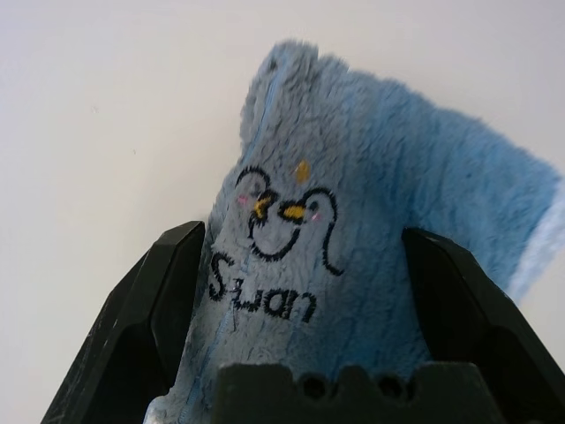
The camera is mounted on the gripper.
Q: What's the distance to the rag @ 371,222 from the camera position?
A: 11.9 centimeters.
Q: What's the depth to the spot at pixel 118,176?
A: 13.2 centimeters.
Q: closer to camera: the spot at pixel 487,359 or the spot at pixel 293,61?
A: The spot at pixel 487,359.
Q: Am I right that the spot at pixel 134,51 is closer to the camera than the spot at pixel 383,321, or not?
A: No.
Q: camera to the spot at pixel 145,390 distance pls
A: 7.9 centimeters.
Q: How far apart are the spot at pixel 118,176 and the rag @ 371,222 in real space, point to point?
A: 9.5 centimeters.
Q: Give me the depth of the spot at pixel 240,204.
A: 11.6 centimeters.
